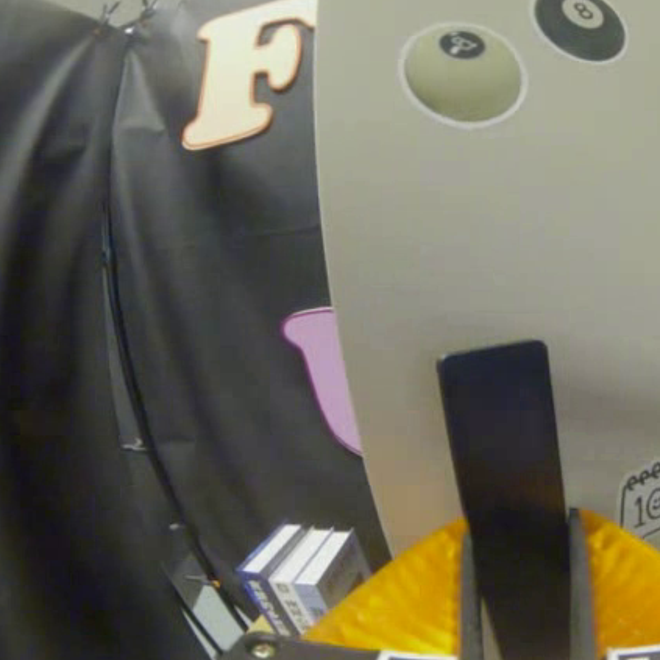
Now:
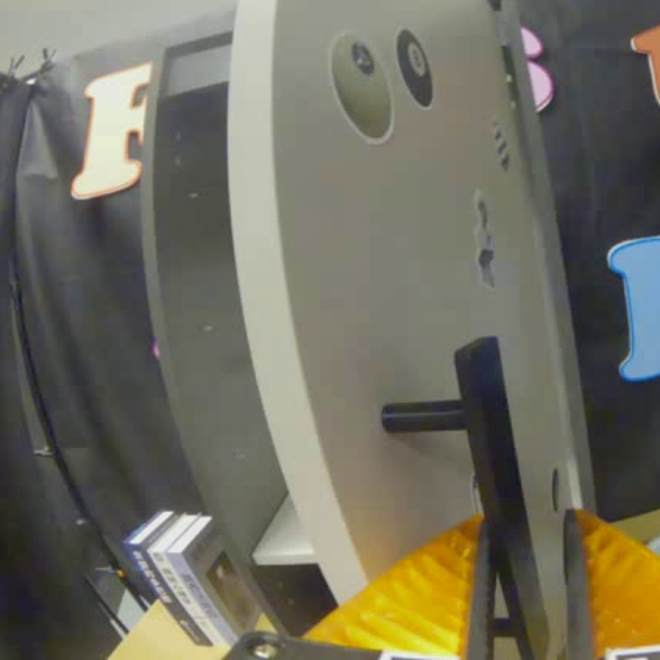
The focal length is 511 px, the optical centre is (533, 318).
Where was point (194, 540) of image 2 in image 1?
[330, 565]
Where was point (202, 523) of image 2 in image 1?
[338, 541]
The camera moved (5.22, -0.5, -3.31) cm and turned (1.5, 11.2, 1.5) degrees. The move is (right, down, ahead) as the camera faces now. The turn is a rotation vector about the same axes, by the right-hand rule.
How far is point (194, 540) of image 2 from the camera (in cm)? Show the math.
Same point in image 1: (330, 565)
Lens distortion: too large to triangulate
Depth ≈ 16.7 cm
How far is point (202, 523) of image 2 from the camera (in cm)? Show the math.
Same point in image 1: (338, 541)
Lens distortion: too large to triangulate
Depth ≈ 18.2 cm
